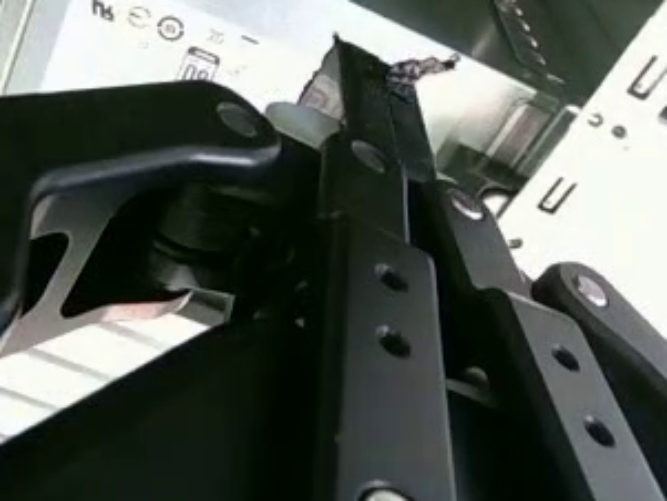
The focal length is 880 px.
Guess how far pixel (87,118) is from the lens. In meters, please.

Its depth is about 0.099 m.

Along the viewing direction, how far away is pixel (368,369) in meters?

It's roughly 0.079 m from the lens.

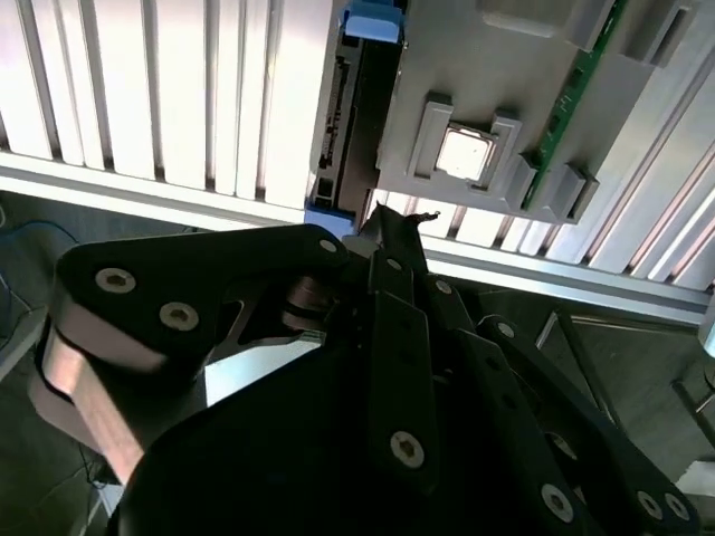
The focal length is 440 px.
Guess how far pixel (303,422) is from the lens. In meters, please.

Its depth is about 0.070 m.

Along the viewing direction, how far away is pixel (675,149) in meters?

It's roughly 0.312 m from the lens.

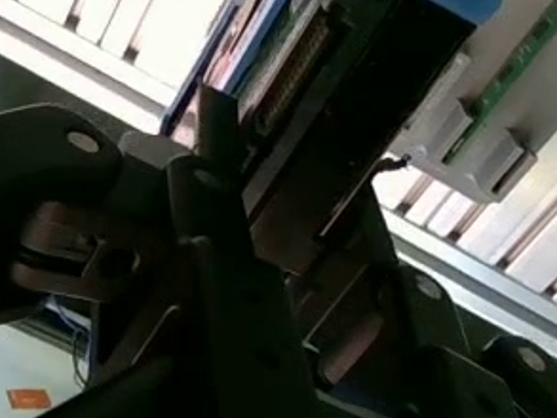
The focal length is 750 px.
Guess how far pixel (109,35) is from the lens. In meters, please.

Its depth is about 0.451 m.

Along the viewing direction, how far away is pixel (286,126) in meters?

It's roughly 0.137 m from the lens.

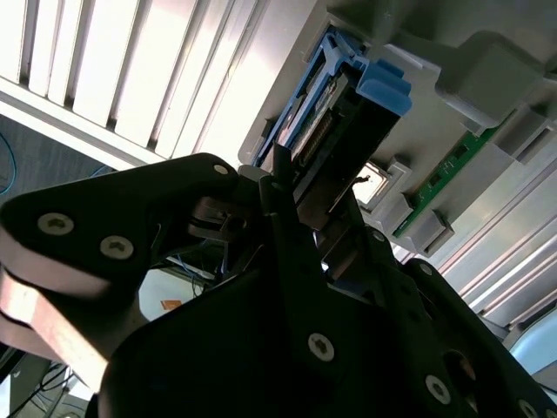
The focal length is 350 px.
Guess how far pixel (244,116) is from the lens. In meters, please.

Its depth is about 0.296 m.

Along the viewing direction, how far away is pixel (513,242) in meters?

It's roughly 0.336 m from the lens.

